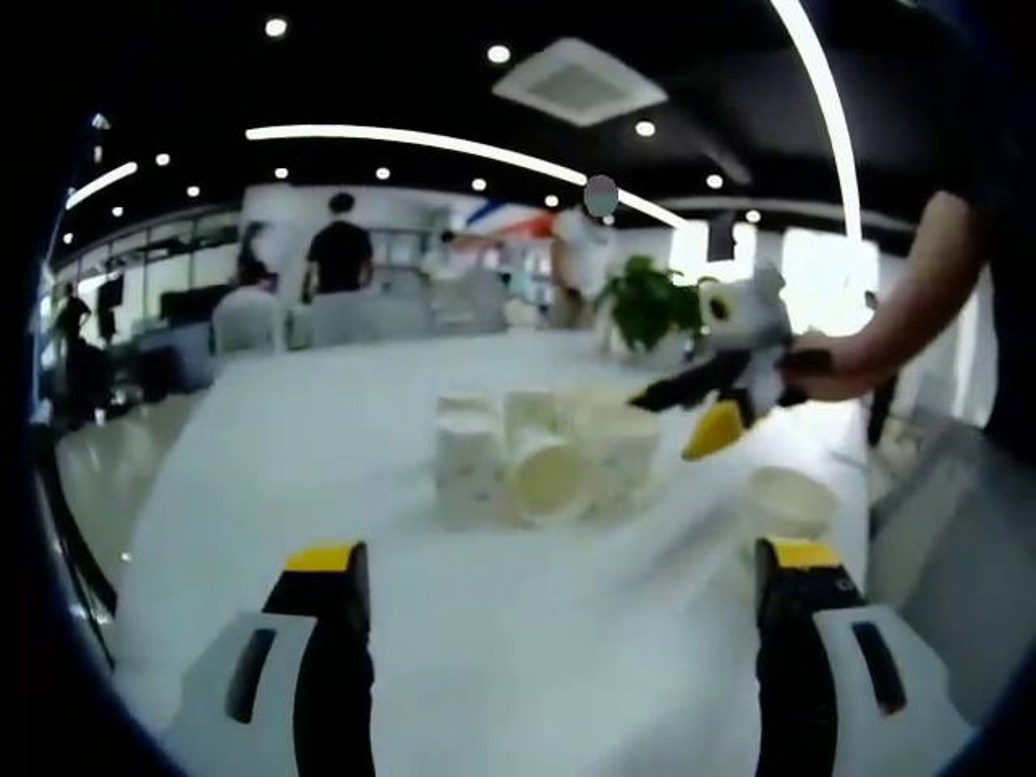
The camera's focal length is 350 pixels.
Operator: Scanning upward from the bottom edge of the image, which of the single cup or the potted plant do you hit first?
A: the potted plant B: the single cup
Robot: B
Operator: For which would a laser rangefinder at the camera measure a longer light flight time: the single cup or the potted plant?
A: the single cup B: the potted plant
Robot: B
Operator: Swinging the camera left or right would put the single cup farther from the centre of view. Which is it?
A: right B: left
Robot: B
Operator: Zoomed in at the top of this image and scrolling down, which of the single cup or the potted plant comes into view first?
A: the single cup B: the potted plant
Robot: B
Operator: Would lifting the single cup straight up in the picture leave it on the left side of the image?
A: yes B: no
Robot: B
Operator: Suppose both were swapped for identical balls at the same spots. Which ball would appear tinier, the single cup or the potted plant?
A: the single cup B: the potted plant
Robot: B
